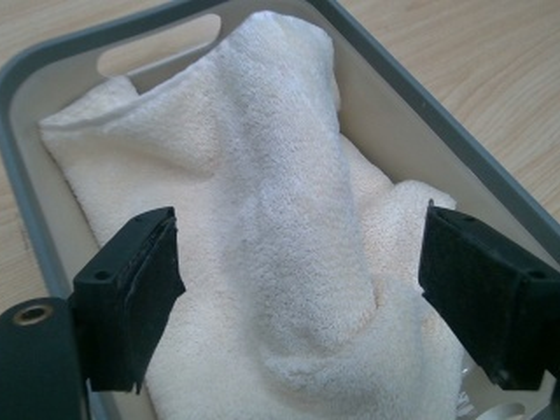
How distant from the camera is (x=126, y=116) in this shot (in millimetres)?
191

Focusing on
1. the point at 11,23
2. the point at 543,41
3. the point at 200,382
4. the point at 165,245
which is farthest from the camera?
the point at 543,41

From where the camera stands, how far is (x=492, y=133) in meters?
0.30

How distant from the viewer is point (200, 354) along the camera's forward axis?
169 millimetres

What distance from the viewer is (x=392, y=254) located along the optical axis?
18.9 centimetres

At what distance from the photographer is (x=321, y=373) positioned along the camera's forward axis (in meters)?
0.13

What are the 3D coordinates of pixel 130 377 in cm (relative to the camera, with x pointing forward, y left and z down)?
(7.0, 2.8, 3.2)

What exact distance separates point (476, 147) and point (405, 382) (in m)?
0.11

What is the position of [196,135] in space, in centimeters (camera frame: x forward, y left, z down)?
(20.4, 4.5, -4.0)

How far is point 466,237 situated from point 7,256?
0.863ft

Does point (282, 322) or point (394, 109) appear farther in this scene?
point (394, 109)

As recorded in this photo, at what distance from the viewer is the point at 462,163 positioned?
0.19 m

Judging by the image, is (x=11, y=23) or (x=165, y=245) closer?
(x=165, y=245)

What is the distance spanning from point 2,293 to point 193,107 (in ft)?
0.54

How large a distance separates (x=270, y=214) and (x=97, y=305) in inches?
3.88

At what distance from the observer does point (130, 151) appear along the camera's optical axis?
205 millimetres

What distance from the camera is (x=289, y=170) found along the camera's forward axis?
159 mm

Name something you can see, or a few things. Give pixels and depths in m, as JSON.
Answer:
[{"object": "cream towel", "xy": [275, 261], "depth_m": 0.153}]
